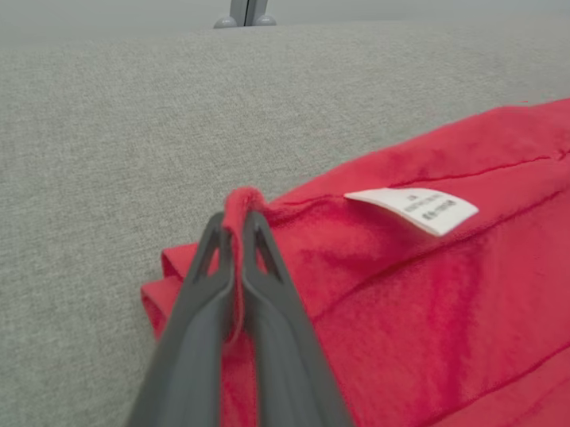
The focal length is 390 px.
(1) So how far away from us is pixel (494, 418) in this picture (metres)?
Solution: From the viewpoint of this photo, pixel (494, 418) is 0.133 m away.
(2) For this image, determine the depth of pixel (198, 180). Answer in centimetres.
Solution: In camera coordinates, pixel (198, 180) has a depth of 18.0 cm.
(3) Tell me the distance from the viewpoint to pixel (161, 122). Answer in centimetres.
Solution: From where the picture was taken, pixel (161, 122) is about 20.5 cm away.
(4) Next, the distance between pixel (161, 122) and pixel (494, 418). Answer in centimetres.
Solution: The actual distance between pixel (161, 122) and pixel (494, 418) is close to 19.1 cm.
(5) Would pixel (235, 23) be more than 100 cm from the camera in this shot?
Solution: no
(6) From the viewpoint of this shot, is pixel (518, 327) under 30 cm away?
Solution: yes
